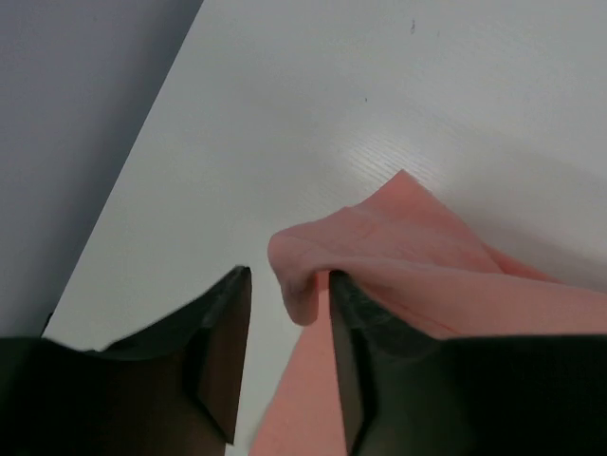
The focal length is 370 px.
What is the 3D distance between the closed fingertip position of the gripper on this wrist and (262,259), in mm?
172

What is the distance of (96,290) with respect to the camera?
1.305ft

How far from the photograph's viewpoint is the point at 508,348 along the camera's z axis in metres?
0.034

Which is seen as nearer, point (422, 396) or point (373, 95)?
point (422, 396)

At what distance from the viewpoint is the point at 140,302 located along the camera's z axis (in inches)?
14.75

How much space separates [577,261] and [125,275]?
38.8 centimetres

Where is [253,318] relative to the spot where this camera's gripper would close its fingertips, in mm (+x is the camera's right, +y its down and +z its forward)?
(-40, 59, 177)

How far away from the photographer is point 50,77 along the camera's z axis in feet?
0.993

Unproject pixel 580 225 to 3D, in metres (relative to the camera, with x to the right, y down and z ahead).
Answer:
(0.173, -0.005, 0.232)

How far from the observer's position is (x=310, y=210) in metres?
0.300

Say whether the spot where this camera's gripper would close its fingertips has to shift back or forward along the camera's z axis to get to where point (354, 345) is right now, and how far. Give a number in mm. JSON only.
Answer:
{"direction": "back", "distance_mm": 71}

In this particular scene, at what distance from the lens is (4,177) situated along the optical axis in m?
0.324

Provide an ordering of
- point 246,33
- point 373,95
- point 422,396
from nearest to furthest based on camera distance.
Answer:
point 422,396, point 373,95, point 246,33

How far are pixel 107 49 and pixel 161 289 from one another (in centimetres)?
22.2

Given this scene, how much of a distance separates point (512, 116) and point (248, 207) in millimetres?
209

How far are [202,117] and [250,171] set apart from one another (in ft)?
0.231

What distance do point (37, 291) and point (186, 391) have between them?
18.65 inches

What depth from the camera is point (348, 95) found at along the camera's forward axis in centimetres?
28.2

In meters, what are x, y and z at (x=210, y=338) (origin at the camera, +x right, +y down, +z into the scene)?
(-0.022, 0.024, 0.084)

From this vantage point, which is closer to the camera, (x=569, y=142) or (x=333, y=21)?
(x=569, y=142)

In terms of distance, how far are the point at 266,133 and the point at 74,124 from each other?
7.34 inches

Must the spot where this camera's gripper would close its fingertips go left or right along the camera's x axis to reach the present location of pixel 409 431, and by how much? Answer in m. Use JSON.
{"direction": "right", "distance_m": 0.020}

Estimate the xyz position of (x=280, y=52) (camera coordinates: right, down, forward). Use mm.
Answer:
(-21, -147, 301)

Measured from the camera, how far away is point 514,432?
0.030 meters

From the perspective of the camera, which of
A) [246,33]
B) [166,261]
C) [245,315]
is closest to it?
[245,315]

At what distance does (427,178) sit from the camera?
0.869ft
